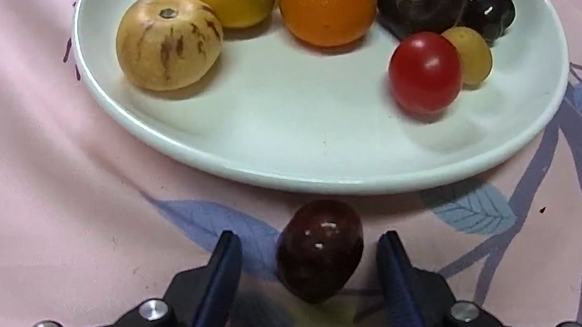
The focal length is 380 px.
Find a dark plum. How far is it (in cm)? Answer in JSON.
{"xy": [321, 258], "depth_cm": 10.3}
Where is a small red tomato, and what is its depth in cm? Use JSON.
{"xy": [425, 71], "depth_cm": 13.6}
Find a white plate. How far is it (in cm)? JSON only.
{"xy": [308, 147], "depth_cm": 14.2}
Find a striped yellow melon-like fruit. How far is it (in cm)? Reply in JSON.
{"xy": [169, 50], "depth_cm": 13.1}
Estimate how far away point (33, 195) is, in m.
0.129
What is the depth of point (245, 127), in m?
0.146
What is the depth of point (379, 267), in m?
0.114
